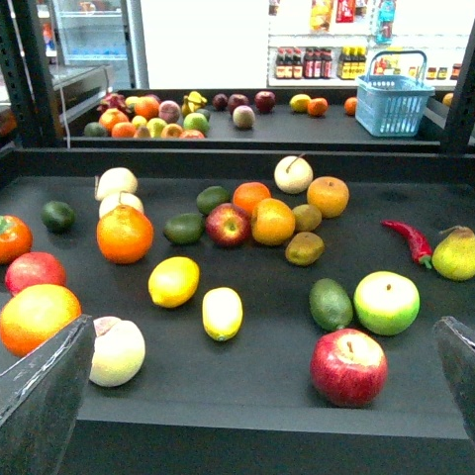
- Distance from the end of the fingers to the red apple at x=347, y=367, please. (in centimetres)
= 35.4
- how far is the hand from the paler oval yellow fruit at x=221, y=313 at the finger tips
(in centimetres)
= 43.7
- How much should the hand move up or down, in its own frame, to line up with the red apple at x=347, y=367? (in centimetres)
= 25.3 down
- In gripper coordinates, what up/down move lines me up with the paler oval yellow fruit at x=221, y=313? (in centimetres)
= 27.9 down
